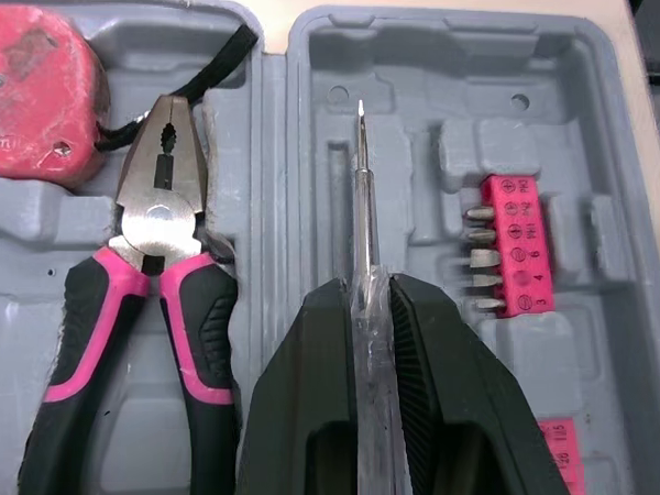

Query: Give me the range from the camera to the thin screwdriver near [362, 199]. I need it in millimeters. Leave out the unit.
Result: 117
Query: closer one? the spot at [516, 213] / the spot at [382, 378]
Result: spot at [382, 378]
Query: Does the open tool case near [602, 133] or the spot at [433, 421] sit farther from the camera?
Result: open tool case near [602, 133]
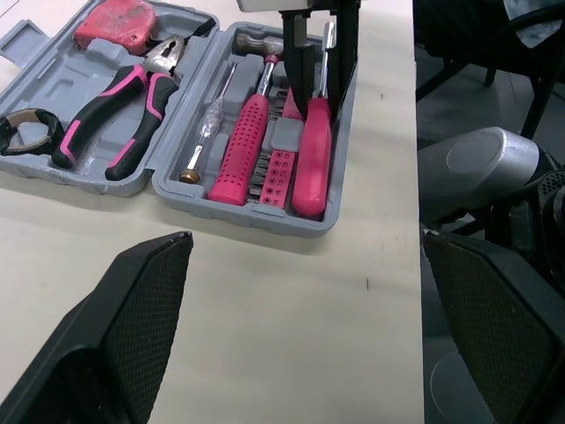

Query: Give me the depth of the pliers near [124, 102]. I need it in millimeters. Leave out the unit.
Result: 261
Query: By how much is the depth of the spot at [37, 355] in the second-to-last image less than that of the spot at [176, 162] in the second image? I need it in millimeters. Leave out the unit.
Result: 102
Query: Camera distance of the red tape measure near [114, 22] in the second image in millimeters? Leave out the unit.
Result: 294
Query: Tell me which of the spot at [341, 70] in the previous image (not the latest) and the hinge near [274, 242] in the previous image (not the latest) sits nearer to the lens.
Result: hinge near [274, 242] in the previous image (not the latest)
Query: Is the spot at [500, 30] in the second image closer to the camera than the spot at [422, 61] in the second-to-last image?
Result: No
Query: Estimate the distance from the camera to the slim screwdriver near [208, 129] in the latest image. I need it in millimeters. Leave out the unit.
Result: 250
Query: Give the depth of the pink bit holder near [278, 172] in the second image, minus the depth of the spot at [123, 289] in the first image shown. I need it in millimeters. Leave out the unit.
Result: 107
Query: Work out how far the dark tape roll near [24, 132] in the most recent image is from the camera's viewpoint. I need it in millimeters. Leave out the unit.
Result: 237
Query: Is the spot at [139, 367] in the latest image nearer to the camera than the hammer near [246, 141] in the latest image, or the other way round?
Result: spot at [139, 367] in the latest image
